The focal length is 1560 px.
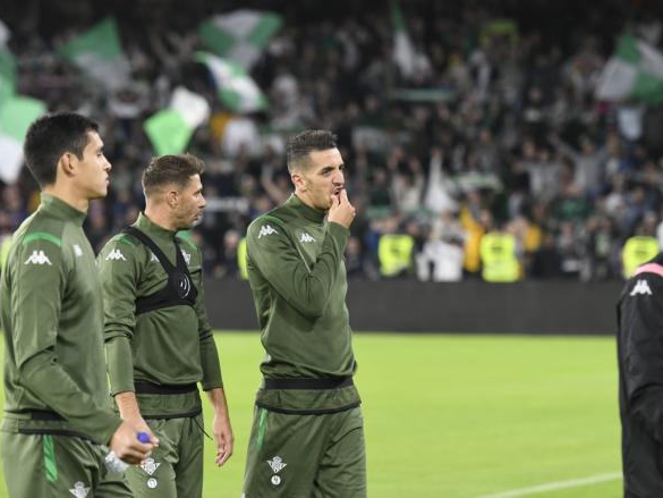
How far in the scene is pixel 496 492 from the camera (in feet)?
36.6

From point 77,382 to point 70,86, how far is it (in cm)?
2997

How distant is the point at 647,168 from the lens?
28.2 meters

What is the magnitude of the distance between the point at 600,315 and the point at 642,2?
12.6 metres

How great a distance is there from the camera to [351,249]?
26.7 metres

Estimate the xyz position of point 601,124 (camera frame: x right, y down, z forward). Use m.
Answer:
(5.27, -2.43, 30.52)

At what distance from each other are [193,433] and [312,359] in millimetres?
759

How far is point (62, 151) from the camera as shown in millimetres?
5631

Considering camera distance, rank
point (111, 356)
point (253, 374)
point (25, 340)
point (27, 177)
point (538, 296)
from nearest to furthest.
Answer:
point (25, 340) < point (111, 356) < point (253, 374) < point (538, 296) < point (27, 177)

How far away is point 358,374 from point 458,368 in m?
1.52

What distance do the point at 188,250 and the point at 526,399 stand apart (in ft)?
31.9

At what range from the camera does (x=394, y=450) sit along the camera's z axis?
43.4ft

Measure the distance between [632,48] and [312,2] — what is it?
30.4ft

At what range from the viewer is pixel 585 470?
40.0ft

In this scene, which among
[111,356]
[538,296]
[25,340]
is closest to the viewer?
[25,340]

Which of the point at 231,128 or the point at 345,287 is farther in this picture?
the point at 231,128

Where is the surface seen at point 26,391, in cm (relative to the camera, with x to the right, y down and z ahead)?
(-109, 51, 558)

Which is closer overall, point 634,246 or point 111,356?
point 111,356

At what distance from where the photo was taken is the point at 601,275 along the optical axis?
84.7 feet

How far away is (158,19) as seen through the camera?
37.2m

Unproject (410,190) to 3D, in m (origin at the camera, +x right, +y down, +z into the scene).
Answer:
(1.49, -1.11, 29.36)

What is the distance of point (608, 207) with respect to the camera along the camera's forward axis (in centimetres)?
2727
